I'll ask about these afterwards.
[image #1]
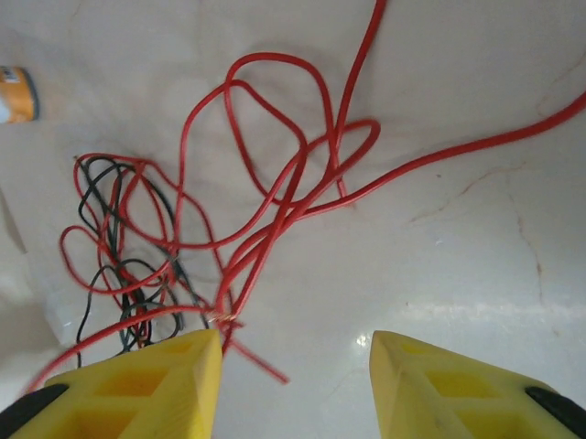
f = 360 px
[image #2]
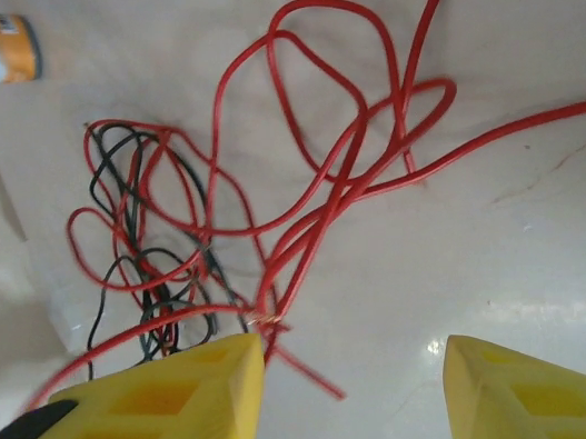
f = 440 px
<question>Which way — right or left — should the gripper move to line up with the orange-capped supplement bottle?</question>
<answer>Left.</answer>
